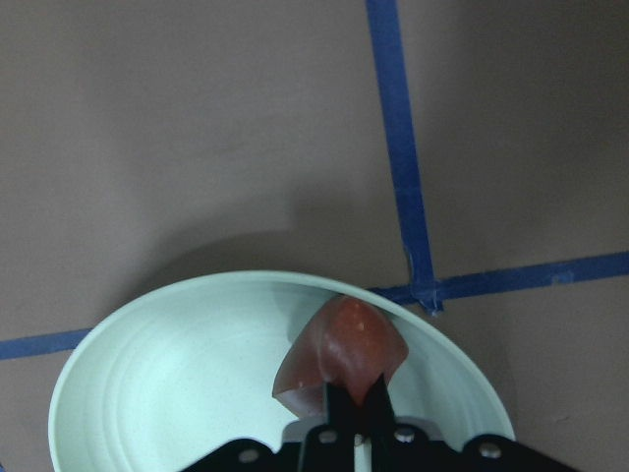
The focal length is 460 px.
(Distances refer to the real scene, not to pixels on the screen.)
### So how far is pixel <555, 24> from pixel <607, 82>? No need to be exact.
About 3 cm.

### Pixel <583, 248> and pixel <404, 161>: distance? No need to be exact.
About 8 cm.

### Work out how far pixel <433, 283> is from the camera's viewpoint. No need to be exact.
About 18 cm.

### What distance is pixel <607, 82> from the camera at? No need to be exact.
About 15 cm.

### What's the z-distance of pixel <177, 458> from the camera? No need to be exact.
About 22 cm.

### How much larger is the depth of pixel <112, 152> than that of pixel <555, 24>? No need to be exact.
About 3 cm.

### depth from camera for pixel <404, 161>
No need to be exact.
About 17 cm.

